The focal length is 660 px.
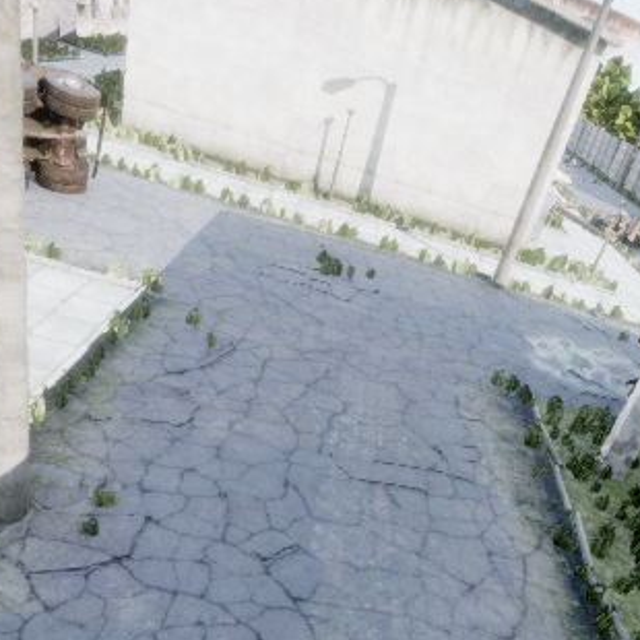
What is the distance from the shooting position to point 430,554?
30.2ft

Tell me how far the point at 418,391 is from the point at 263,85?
16.6 metres

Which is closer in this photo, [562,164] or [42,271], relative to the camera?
[42,271]

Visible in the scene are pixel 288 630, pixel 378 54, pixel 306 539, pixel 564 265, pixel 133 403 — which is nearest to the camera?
pixel 288 630

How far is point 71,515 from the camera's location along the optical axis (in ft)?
27.8

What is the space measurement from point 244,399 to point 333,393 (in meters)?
1.89

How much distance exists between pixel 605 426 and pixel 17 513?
1185cm

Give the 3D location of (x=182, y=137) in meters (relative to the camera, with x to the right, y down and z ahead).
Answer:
(-4.99, -6.59, 27.86)

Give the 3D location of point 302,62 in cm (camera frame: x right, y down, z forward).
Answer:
(-40, -894, 2641)

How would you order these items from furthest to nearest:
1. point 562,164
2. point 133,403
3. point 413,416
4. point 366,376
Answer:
1. point 562,164
2. point 366,376
3. point 413,416
4. point 133,403

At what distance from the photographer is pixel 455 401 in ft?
46.0

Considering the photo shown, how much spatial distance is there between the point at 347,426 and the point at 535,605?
4.79 metres

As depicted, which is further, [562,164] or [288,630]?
[562,164]

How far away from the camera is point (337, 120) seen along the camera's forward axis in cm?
2695

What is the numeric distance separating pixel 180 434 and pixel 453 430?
532 cm

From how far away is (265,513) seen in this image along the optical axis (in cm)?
929

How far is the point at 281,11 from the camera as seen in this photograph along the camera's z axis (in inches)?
1021

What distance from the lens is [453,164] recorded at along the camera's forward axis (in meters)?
26.9

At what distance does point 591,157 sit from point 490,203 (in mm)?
54762

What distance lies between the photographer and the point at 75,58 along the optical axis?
131ft

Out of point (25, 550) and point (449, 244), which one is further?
point (449, 244)

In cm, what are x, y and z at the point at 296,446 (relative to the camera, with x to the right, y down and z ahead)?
(-36, 218, 1103)

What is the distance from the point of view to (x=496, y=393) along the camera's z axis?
587 inches
